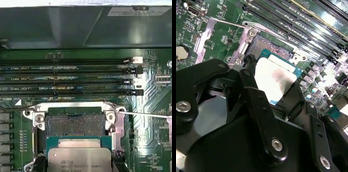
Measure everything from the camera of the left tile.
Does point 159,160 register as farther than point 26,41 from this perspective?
Yes

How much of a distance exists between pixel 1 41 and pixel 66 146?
110 millimetres

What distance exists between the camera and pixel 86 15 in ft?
0.39

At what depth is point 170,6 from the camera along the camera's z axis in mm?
77

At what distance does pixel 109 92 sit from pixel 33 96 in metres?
0.08

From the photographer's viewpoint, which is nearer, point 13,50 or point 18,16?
point 18,16

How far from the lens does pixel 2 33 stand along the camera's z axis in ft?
0.53

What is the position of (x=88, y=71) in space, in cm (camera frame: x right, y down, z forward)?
(0.2, -1.5, 22.1)

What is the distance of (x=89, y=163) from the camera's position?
14.9 cm

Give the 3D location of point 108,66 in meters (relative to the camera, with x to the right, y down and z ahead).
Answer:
(0.022, -0.020, 0.223)

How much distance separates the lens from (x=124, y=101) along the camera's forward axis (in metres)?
0.23

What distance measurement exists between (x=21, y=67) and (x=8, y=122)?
2.17 inches

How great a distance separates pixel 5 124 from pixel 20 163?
0.04 m

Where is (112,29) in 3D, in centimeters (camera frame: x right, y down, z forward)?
(1.8, -4.0, 15.4)

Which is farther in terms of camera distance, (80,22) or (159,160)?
(159,160)

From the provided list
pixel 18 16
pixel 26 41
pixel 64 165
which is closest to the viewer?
pixel 18 16

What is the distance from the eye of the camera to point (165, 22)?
13.9 centimetres

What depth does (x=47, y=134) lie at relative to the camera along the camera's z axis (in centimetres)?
21.7

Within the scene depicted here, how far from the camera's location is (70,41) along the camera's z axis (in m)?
0.19

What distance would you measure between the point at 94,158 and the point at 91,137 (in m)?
0.01

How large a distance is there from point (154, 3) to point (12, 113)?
180 mm

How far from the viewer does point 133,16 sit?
0.12 metres

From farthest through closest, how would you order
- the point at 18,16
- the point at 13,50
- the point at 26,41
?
the point at 13,50 > the point at 26,41 > the point at 18,16
